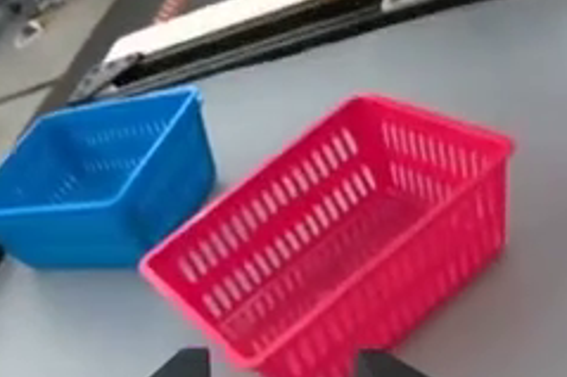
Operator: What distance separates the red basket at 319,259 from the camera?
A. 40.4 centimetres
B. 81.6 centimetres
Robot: A. 40.4 centimetres
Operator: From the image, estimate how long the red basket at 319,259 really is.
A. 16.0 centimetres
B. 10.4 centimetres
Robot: A. 16.0 centimetres
